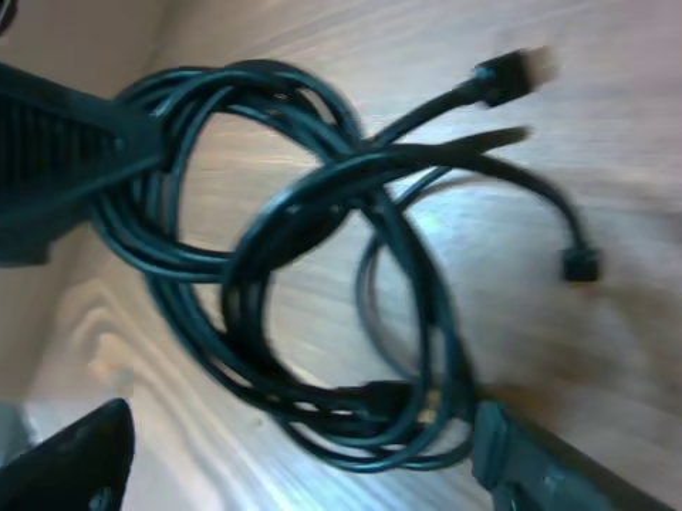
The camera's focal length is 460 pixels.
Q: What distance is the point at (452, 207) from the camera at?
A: 10.4 inches
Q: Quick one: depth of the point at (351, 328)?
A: 11.3 inches
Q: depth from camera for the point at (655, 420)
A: 7.1 inches
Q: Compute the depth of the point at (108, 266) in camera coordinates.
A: 23.1 inches
